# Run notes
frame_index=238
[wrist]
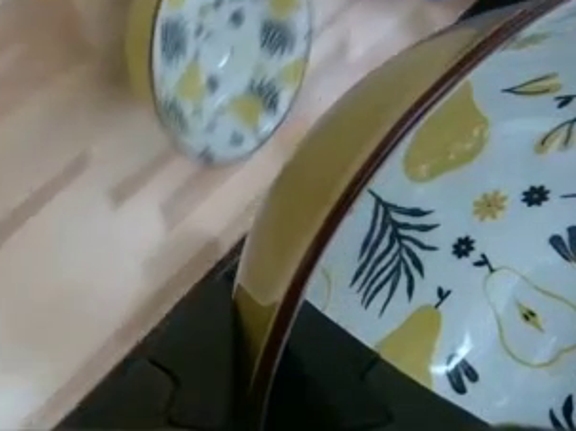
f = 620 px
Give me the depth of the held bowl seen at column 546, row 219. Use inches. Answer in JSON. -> {"estimate_in": 6.0}
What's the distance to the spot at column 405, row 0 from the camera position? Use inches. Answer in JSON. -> {"estimate_in": 21.3}
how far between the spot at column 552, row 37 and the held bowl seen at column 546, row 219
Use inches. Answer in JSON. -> {"estimate_in": 1.9}
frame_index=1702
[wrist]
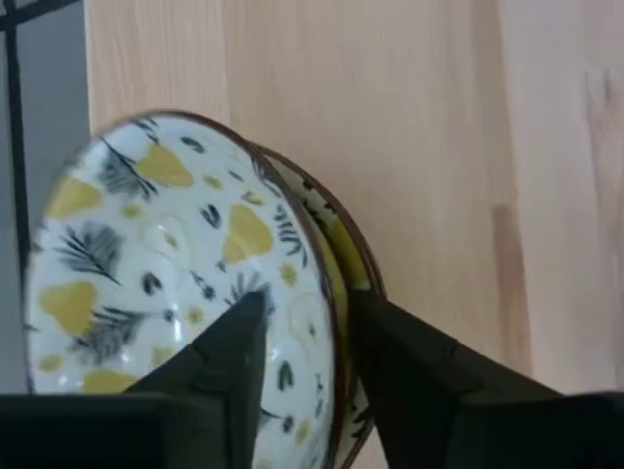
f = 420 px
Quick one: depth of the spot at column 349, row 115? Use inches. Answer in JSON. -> {"estimate_in": 8.3}
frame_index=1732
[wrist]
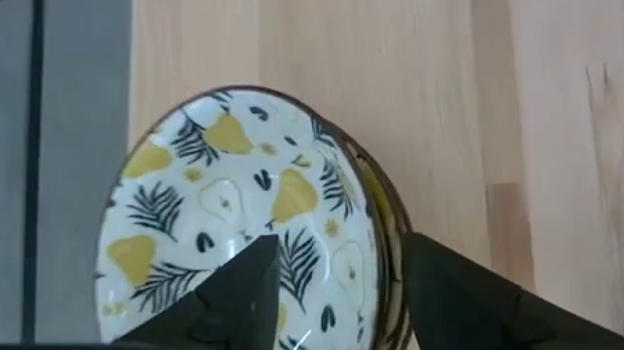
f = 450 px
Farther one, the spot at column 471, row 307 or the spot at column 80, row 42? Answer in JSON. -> {"estimate": "spot at column 80, row 42"}
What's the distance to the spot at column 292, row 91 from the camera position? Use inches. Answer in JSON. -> {"estimate_in": 9.3}
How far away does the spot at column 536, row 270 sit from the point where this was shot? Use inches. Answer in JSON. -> {"estimate_in": 12.4}
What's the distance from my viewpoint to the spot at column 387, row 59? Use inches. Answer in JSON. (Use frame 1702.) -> {"estimate_in": 8.3}
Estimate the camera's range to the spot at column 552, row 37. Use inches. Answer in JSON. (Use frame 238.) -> {"estimate_in": 4.7}
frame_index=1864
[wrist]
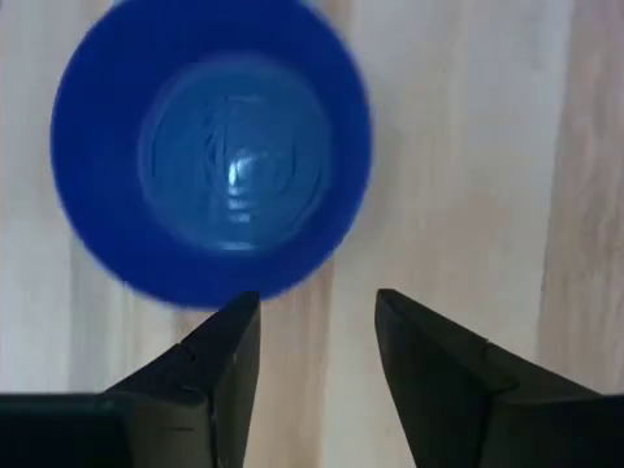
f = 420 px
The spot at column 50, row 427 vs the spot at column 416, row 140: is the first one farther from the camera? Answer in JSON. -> {"estimate": false}
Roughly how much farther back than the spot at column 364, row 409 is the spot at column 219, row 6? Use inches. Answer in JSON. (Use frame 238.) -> {"estimate_in": 10.1}
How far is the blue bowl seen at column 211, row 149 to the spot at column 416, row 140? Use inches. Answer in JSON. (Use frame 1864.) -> {"estimate_in": 3.6}
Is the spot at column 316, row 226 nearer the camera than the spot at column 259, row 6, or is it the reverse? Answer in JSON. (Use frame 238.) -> {"estimate": "spot at column 316, row 226"}
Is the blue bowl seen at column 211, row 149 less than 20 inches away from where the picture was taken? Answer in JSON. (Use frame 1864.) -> {"estimate": true}
